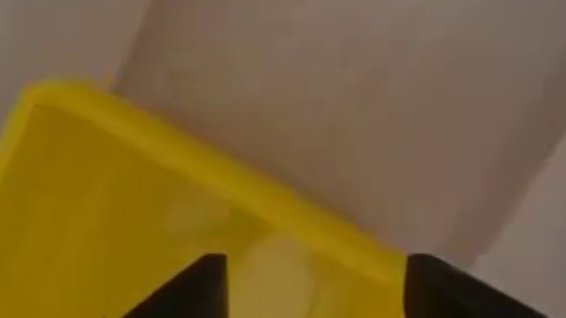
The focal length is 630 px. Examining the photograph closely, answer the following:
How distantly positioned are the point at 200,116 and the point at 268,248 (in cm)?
5.3

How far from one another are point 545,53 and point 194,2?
11.9 centimetres

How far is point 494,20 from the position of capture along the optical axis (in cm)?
21.1

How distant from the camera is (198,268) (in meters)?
0.097

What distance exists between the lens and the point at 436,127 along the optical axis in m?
0.218

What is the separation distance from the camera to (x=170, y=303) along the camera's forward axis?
0.082 metres

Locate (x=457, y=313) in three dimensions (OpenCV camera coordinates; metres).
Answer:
(0.023, 0.020, 0.082)

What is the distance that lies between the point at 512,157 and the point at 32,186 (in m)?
0.171

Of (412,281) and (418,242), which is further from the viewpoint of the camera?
(418,242)

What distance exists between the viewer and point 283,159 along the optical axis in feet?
0.732

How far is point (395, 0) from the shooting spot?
0.212 metres

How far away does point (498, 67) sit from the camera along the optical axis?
8.41 inches

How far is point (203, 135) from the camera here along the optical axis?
224 mm

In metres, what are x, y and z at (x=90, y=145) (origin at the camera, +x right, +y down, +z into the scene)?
(-0.069, -0.005, 0.225)

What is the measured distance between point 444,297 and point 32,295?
19.4cm

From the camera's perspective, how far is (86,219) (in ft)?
0.756

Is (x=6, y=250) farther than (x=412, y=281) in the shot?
Yes

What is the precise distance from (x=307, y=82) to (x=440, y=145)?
51 millimetres

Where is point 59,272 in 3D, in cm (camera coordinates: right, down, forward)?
(-8.4, 4.3, 23.5)

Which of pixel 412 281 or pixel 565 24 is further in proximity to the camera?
pixel 565 24
